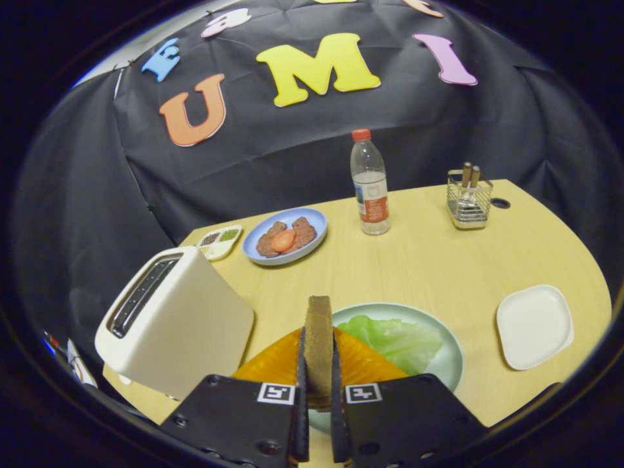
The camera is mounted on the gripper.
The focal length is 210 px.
At what distance from the camera does the small divided dish appear? Answer in a sentence. -> The picture puts the small divided dish at a depth of 55.7cm.
How far back from the lens is the leafy greens? Answer in a sentence. -> The leafy greens are at a depth of 19.0cm.
Where in the image do you see a blue plate, and how far from the camera (in cm)? -> column 315, row 223, 50.5cm
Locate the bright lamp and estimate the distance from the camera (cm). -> I don't see the bright lamp anywhere in the frame.
